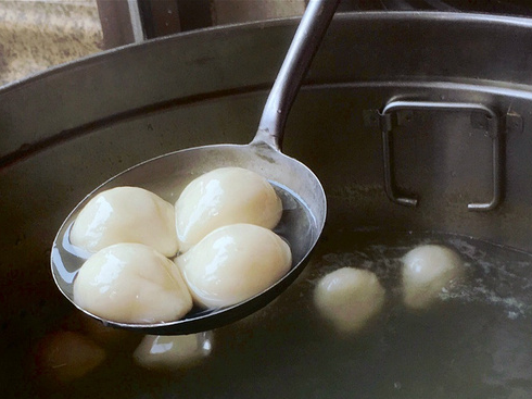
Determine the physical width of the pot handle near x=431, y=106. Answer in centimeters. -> 10.0 centimetres
